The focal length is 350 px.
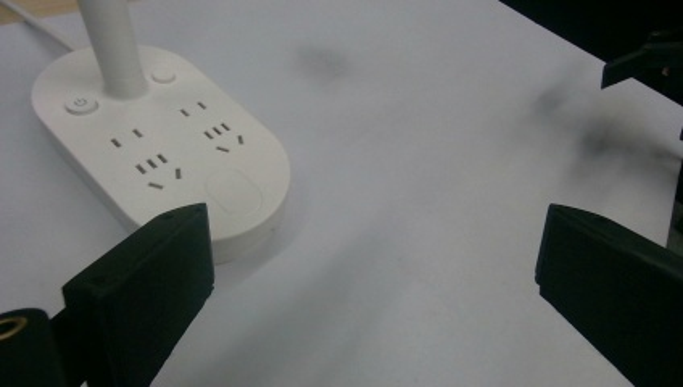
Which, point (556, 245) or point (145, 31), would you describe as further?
point (145, 31)

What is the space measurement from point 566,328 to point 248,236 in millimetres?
220

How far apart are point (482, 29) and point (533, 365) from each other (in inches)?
16.58

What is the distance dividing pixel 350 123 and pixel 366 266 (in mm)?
132

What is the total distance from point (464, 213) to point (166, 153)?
0.21 m

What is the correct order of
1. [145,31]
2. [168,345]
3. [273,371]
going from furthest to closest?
[145,31] → [273,371] → [168,345]

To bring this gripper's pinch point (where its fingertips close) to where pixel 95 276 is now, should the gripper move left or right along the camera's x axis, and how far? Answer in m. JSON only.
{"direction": "left", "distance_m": 0.052}

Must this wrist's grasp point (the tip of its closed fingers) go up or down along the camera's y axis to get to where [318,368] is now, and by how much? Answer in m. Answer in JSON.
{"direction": "down", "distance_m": 0.086}

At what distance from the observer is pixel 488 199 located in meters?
0.29

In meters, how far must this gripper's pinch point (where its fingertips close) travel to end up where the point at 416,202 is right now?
0.16

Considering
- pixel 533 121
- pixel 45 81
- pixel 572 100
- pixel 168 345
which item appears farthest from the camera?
pixel 572 100

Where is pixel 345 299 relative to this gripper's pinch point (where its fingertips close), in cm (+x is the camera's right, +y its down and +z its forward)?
(-0.7, 5.7, 9.9)

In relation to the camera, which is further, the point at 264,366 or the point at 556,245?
the point at 264,366

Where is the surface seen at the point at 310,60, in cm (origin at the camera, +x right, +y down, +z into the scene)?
(-3.1, -12.9, 33.9)

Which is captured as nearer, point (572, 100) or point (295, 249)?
point (295, 249)

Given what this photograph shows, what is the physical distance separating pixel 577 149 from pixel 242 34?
1.185 feet

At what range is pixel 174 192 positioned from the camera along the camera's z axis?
0.616 feet

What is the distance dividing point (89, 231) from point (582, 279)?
0.755 ft

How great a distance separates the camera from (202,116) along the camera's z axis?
0.22m

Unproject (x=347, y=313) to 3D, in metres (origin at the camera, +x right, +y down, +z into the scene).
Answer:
(0.003, 0.071, 0.208)

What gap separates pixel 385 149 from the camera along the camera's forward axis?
0.29m

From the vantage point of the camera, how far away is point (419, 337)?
8.25 inches

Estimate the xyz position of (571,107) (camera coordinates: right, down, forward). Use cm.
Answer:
(27.2, -10.3, 41.2)

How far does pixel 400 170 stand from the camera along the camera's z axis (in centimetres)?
28.6

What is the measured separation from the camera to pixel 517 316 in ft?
0.77

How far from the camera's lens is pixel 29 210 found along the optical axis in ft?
0.64

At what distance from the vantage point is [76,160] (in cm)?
18.8
